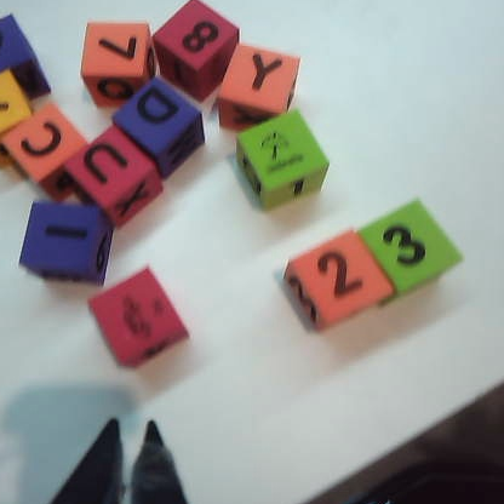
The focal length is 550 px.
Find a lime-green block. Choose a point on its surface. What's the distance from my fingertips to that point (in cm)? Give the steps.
Where the fingertips would meet: pixel (130, 442), depth ~ 9.5 cm
Lime-green block: pixel (407, 241), depth ~ 36.9 cm
Ahead = object depth - fingertip depth = 36.9 - 9.5 = 27.4 cm
Right of the fingertips ~ 15.8 cm
Down from the fingertips ~ -2.5 cm
Total distance = sqrt(ahead**2 + right**2 + down**2) = sqrt(27.4**2 + 15.8**2 + (-2.5)**2) = 31.7 cm
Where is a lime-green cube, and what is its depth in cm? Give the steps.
Position in the image: (280, 156)
Edge pixels: (263, 122), (300, 195)
Apparent size = sqrt((300 - 263)**2 + (195 - 122)**2) = 82 px
True size ~ 6.3 cm
Depth = focal length * true size / apparent size = 550 * 6.3 / 82 = 42.3 cm
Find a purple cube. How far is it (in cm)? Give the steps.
Position in the image: (162, 122)
Edge pixels: (133, 95), (190, 154)
Apparent size = sqrt((190 - 133)**2 + (154 - 95)**2) = 82 px
True size ~ 6.6 cm
Depth = focal length * true size / apparent size = 550 * 6.6 / 82 = 44.3 cm
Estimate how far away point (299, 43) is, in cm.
48.2
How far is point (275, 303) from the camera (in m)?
0.42
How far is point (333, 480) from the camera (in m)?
0.38
